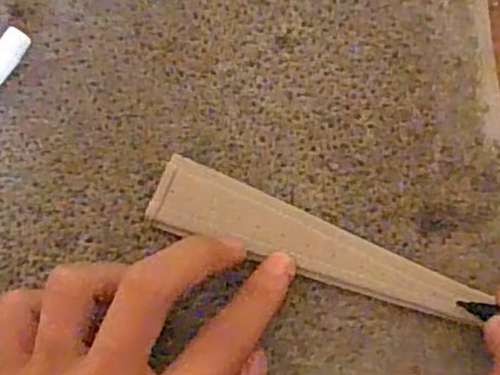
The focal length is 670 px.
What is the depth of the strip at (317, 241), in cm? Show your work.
Edge pixels: (158, 183), (479, 325)
Actual span ≈ 13.5 cm
Apparent span = √((479 − 158)² + (325 − 183)²) = 351 px
Distance = focal length × actual span ÷ apparent span = 670 × 13.5 ÷ 351 = 25.8 cm
